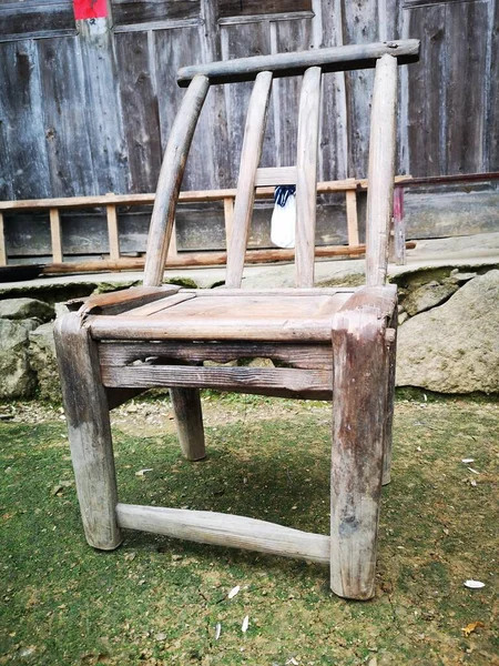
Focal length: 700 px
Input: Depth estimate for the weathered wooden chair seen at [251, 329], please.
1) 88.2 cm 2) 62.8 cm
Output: 1)
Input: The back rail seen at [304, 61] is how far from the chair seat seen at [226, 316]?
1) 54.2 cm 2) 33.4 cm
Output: 1)
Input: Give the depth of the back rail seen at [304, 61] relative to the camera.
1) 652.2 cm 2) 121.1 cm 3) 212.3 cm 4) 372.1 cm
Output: 2)
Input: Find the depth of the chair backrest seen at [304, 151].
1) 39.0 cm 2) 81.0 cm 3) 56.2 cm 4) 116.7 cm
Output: 4)
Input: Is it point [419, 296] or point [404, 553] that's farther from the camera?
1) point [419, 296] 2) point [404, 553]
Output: 1)
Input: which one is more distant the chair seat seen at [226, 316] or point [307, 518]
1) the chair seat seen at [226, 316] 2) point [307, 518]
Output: 2)
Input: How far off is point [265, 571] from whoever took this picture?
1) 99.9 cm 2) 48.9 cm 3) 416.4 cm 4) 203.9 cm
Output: 1)
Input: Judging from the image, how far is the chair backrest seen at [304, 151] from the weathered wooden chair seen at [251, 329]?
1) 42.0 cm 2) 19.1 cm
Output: 1)
